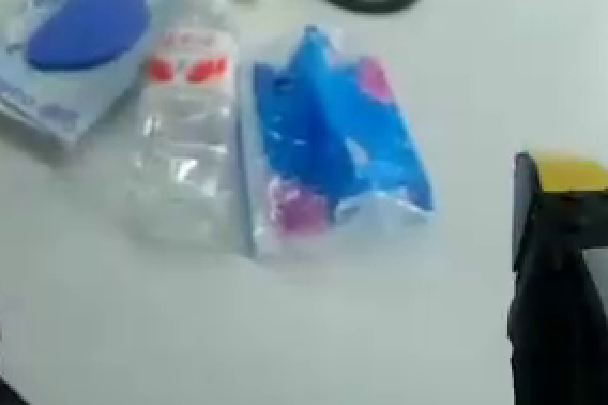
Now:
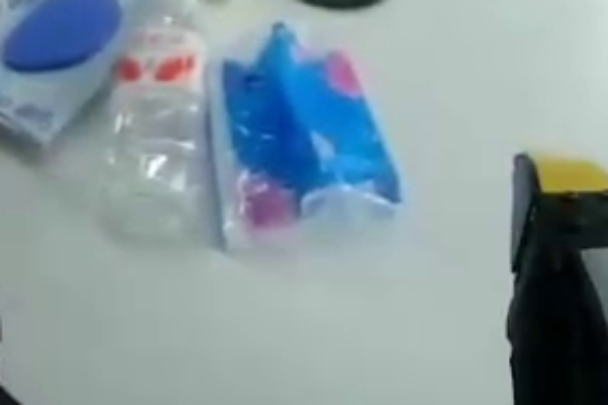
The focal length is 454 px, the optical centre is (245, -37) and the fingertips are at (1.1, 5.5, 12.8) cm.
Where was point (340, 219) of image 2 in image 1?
[373, 226]
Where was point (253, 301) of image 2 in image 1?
[282, 308]
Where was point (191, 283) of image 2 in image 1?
[215, 289]
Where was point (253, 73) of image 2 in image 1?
[284, 77]
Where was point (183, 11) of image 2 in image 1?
[213, 12]
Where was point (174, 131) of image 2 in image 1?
[206, 135]
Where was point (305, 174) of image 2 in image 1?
[338, 180]
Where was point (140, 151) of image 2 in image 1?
[169, 154]
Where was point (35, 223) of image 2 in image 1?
[56, 226]
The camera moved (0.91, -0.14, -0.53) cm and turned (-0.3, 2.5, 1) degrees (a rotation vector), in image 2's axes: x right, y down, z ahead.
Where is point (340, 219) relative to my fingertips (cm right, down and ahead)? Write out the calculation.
Match in image 1: (373, 226)
Lens distortion: too large to triangulate
Estimated depth ≈ 20.8 cm
Right of the camera ≈ 5.0 cm
Down from the camera ≈ 13.5 cm
From the fingertips = (right, down, depth) - fingertips = (5.0, 13.5, 20.8) - (1.1, 5.5, 12.8) = (3.9, 8.0, 8.0) cm
Between the fingers? no
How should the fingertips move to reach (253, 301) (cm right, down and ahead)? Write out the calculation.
Match in image 1: (282, 308)
Lens distortion: too large to triangulate
Estimated depth ≈ 17.7 cm
Right of the camera ≈ 0.4 cm
Down from the camera ≈ 16.5 cm
From the fingertips = (right, down, depth) - fingertips = (0.4, 16.5, 17.7) - (1.1, 5.5, 12.8) = (-0.7, 11.0, 4.9) cm
Between the fingers? no
